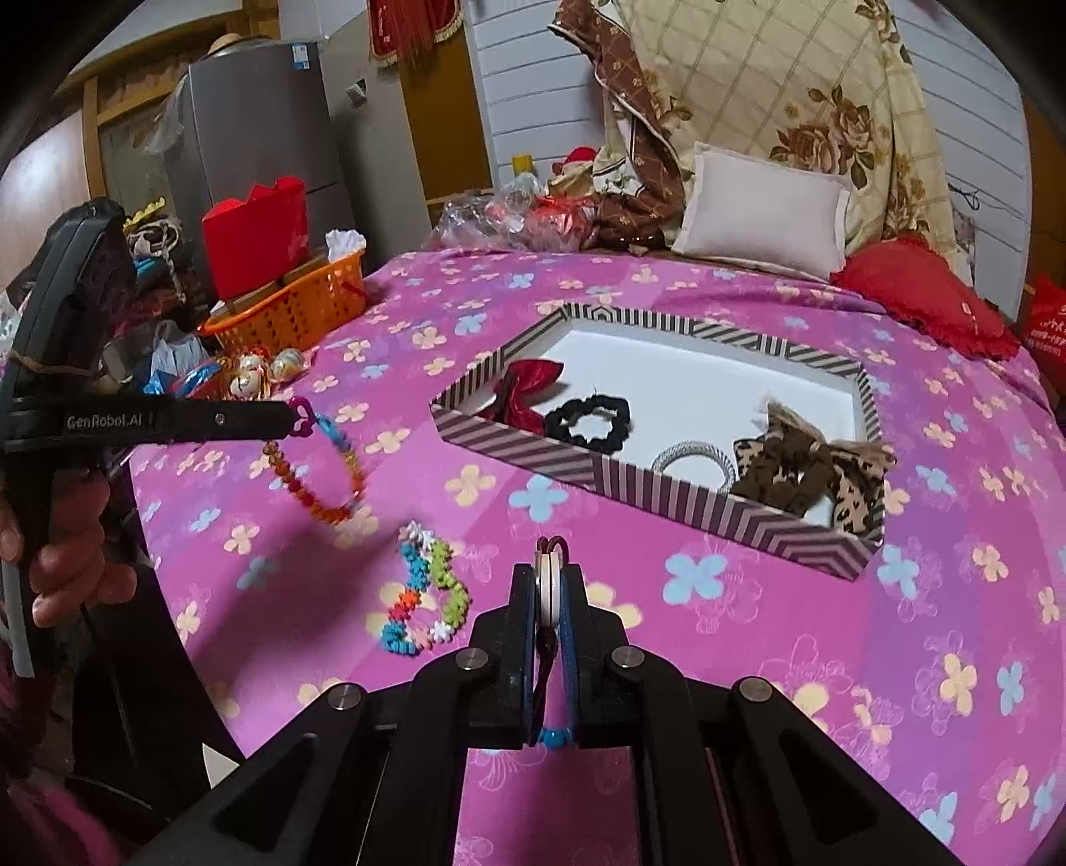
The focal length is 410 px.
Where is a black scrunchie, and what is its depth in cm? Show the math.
Location: (560, 419)
Edge pixels: (554, 409), (629, 431)
Size in the image = √((629 - 554)² + (431 - 409)²) = 78 px
Actual size ≈ 6.0 cm
Distance from the camera = focal length × actual size / size in the image = 410 × 6.0 / 78 = 31.5 cm
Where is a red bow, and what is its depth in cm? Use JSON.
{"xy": [527, 377], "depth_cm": 34.6}
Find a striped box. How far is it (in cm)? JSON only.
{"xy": [841, 554], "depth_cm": 17.9}
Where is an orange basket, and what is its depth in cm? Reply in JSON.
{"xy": [294, 317], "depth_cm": 55.8}
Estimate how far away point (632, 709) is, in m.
0.07
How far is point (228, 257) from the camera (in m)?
0.44
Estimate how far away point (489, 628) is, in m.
0.09
